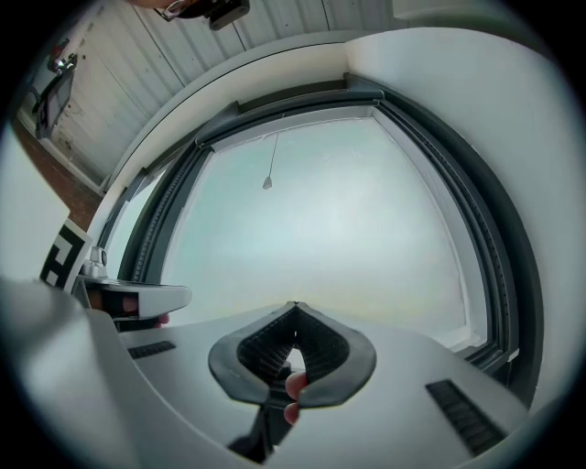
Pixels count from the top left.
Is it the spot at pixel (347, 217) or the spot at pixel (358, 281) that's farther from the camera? the spot at pixel (347, 217)
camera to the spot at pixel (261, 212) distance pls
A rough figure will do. Maybe 33 centimeters.
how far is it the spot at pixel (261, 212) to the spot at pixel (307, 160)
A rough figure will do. ~20 centimeters
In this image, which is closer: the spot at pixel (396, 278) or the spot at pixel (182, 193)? That's the spot at pixel (396, 278).
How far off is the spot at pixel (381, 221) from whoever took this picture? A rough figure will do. I'd estimate 24 centimeters.
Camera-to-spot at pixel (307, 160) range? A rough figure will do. The spot at pixel (307, 160) sits about 37 centimeters away.
